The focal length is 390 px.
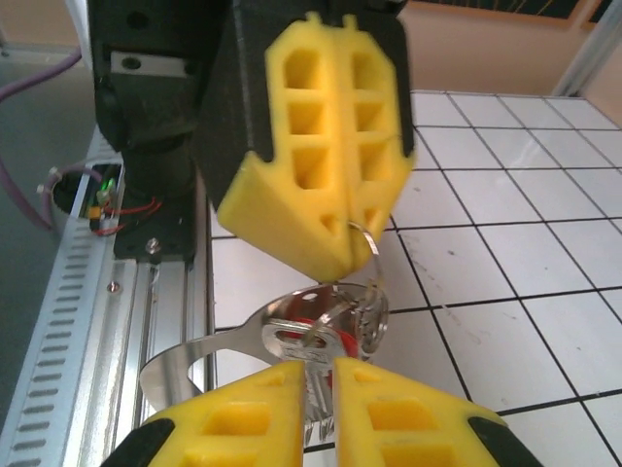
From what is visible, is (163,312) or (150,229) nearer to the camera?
(163,312)

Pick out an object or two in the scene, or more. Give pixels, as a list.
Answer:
- key (313, 334)

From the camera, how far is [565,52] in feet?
2.392

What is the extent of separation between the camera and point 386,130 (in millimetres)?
104

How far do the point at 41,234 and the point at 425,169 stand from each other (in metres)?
0.437

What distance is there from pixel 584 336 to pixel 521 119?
0.409 m

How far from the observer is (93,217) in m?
0.361

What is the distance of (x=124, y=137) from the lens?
0.305 metres

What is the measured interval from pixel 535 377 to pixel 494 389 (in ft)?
0.148

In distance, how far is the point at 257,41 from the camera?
0.085 metres

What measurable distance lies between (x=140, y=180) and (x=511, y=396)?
14.94 inches

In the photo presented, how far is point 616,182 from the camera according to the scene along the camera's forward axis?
55.4 centimetres

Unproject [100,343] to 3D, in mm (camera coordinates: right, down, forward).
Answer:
(-163, 82, 295)

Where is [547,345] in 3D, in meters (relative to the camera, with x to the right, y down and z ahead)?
(0.221, 0.101, 0.355)

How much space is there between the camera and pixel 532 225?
0.464m

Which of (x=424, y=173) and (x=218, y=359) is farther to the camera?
(x=424, y=173)

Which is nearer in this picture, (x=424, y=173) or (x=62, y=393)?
(x=62, y=393)

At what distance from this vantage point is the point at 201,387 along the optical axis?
28.5cm
